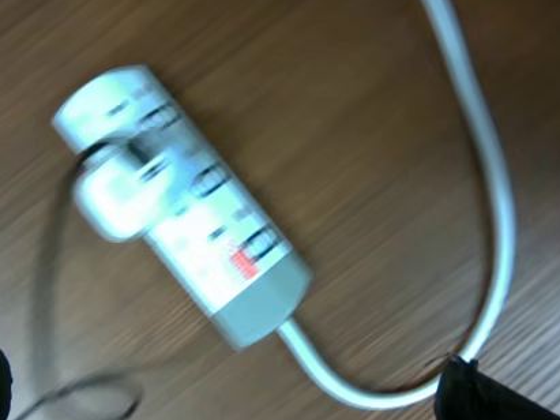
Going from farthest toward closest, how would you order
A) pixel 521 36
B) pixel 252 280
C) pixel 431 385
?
pixel 521 36, pixel 431 385, pixel 252 280

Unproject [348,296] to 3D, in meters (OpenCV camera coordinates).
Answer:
(0.047, 0.061, 0.318)

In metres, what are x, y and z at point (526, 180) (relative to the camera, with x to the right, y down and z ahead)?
(0.173, -0.021, 0.336)

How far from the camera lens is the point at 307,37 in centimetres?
33.3

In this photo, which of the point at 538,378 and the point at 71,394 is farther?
the point at 538,378

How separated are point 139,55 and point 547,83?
297 millimetres

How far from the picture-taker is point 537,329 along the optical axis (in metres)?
0.327

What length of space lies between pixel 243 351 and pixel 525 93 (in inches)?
10.77

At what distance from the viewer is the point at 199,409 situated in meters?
0.302

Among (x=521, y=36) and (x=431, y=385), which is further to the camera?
(x=521, y=36)

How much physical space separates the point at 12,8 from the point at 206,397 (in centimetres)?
32.5

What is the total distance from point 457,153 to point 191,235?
0.649 feet

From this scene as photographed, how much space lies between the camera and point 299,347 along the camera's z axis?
0.302 metres

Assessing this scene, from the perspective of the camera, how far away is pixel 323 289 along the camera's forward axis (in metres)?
0.317

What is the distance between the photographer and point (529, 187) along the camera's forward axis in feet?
1.100

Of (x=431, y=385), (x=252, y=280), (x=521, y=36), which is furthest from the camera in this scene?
(x=521, y=36)

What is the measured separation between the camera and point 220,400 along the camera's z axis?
0.304m

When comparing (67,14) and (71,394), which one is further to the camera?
(67,14)

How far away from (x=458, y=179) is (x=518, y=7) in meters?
0.135

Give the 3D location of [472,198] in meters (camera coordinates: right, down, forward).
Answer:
(0.134, -0.008, 0.331)

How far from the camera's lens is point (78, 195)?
308 millimetres

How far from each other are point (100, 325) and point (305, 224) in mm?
164

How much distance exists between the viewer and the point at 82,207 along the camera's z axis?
308 mm
